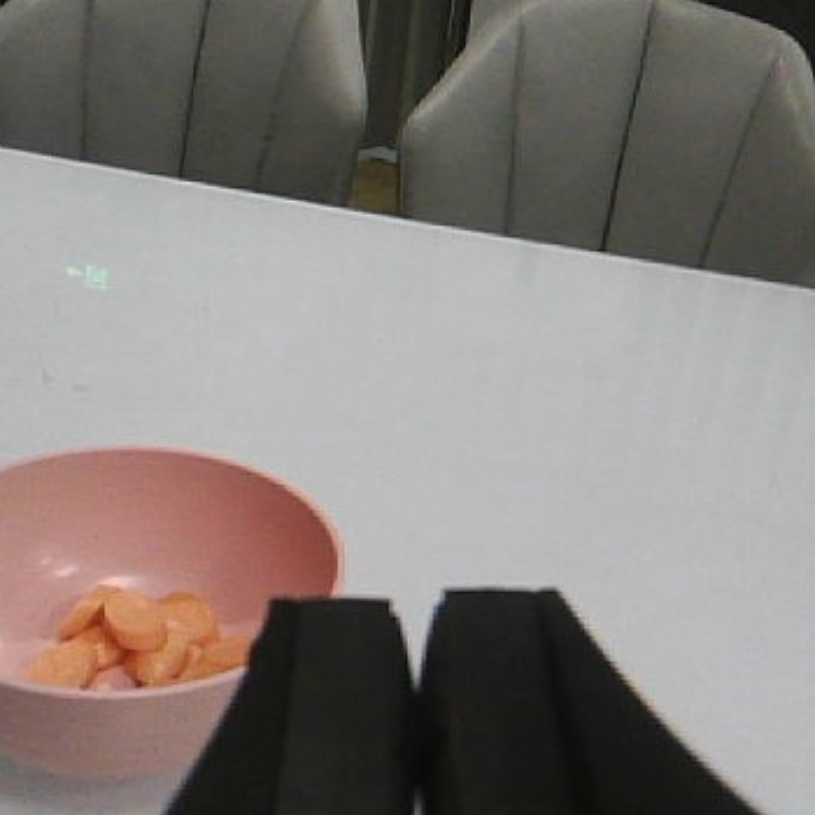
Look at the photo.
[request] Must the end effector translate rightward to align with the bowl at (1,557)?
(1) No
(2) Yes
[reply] 1
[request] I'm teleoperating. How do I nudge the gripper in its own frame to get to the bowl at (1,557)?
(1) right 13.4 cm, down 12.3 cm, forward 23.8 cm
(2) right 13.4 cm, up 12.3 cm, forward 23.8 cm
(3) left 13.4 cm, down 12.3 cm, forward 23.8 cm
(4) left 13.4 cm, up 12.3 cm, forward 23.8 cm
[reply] 3
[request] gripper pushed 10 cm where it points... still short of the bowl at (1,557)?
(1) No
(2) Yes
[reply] 2
